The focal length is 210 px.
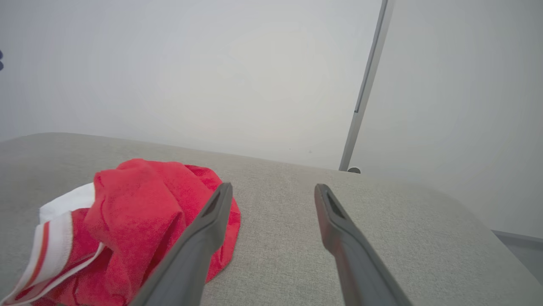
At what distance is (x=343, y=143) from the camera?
2.064 feet

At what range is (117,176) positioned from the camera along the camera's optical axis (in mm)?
169

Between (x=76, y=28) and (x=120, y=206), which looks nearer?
(x=120, y=206)

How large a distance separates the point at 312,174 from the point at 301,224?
5.88 inches

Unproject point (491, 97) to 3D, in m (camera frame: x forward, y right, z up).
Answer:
(0.540, 0.601, 0.150)

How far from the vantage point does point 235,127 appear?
0.656m

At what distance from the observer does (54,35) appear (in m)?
0.601

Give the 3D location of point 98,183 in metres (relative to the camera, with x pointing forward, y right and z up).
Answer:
(0.161, -0.135, -0.024)

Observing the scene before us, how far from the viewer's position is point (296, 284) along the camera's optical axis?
213 millimetres

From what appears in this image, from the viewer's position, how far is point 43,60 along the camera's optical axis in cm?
64.7

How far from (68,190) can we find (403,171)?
837 millimetres

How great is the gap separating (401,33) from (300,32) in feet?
0.841

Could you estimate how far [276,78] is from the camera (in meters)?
0.572

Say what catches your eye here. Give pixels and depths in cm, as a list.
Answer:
- garment (140, 199): 16.3 cm

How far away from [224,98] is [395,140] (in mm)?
536

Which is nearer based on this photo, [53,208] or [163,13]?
[53,208]

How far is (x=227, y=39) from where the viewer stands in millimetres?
543
